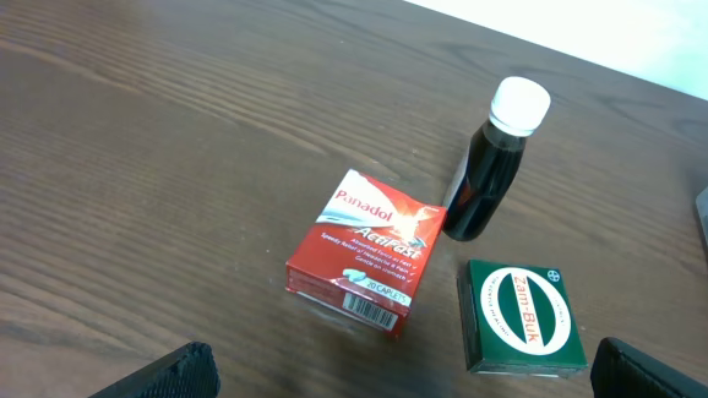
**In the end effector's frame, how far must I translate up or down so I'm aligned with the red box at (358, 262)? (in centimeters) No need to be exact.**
For the arm to point straight at the red box at (358, 262), its up/down shift in the gripper frame is 5 centimetres down.

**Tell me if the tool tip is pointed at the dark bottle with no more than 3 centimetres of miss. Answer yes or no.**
no

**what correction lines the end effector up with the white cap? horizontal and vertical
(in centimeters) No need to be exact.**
7 centimetres to the right and 4 centimetres up in the gripper's frame.

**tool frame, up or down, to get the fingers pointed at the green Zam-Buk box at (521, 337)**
To aim directly at the green Zam-Buk box at (521, 337), the end effector must shift, in its own frame, down.

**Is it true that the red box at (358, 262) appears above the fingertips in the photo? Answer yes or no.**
Yes.

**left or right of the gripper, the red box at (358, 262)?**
From what I can see, left.

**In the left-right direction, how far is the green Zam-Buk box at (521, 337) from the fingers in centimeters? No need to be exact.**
7 centimetres to the right, approximately.

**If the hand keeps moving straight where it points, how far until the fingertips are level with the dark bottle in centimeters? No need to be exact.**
The dark bottle is 16 centimetres ahead.

